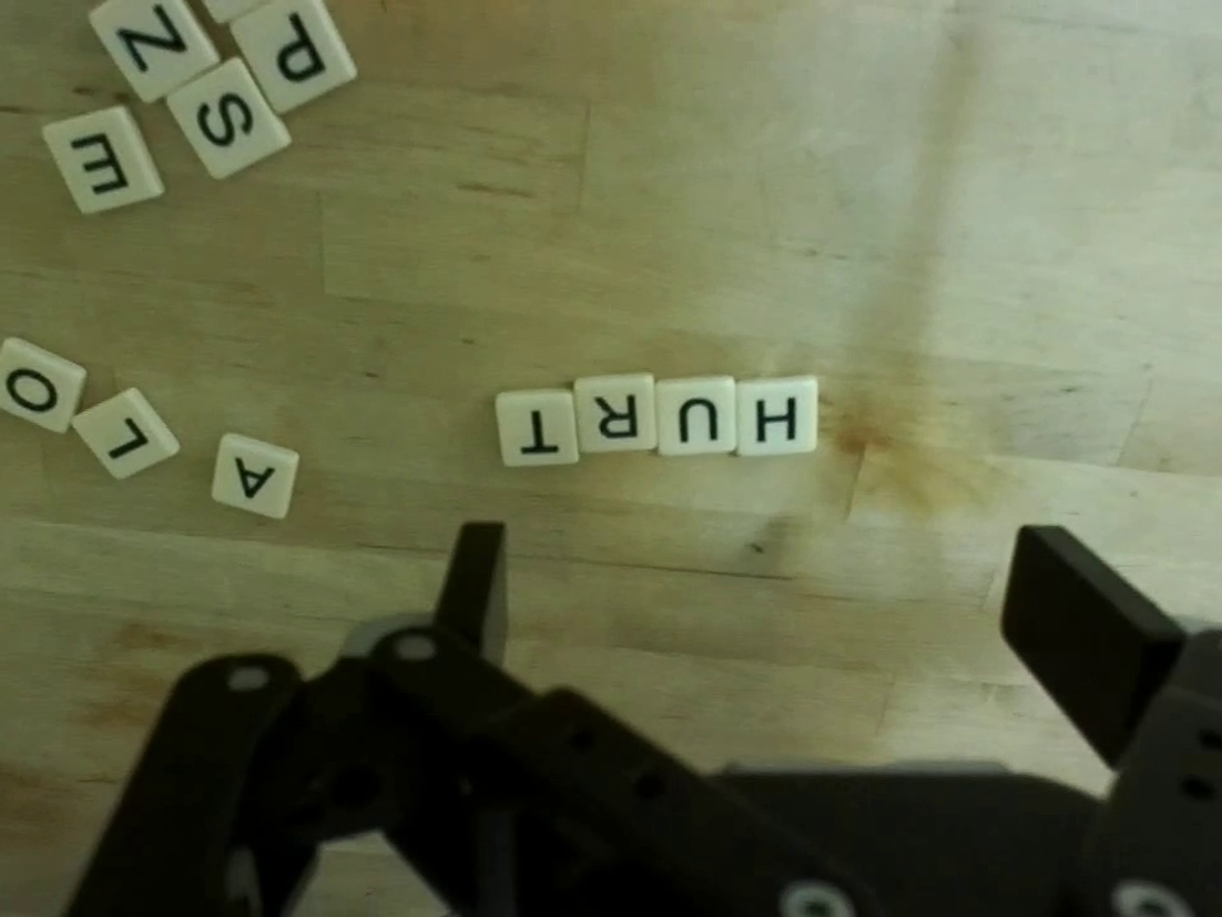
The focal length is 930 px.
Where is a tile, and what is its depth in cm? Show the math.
Location: (233, 129)
Edges: (190, 143), (264, 99)
Size in pixels = sqrt((264 - 190)**2 + (143 - 99)**2) = 86 px
Real size ~ 1.9 cm
Depth = focal length * real size / size in pixels = 930 * 1.9 / 86 = 20.5 cm
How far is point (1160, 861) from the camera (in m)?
0.07
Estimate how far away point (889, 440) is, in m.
0.22
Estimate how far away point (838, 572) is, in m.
0.24
